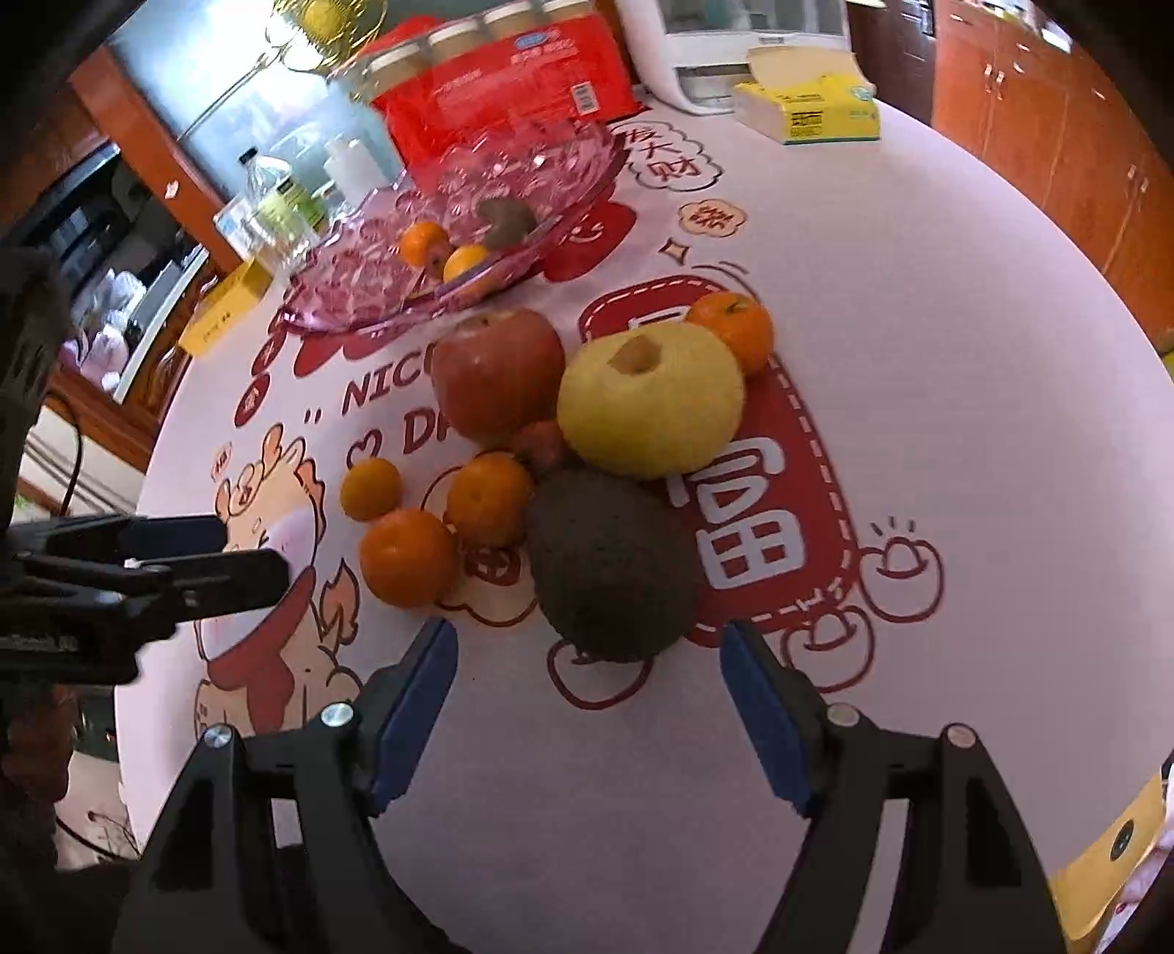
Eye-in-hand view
Is the yellow apple at <649, 403> too wide to fit in a gripper that opens to 1.8 inches? (yes/no)
=> Yes.
Relative to the dark avocado at <613, 561>, where is the red apple at <495, 378> along the camera's left/right, up/down and forward/back axes? [inches]
=> Left 1.9 inches, then up 2.8 inches, then forward 2.1 inches.
If the dark avocado were slid to the yellow apple at <649, 403>, which way would it move in the image, down or up?
=> Up.
